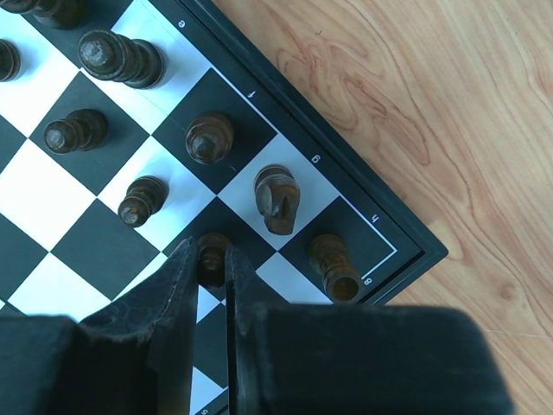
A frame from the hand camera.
1. how much distance between gripper fingers and the board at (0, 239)
About 95 mm.
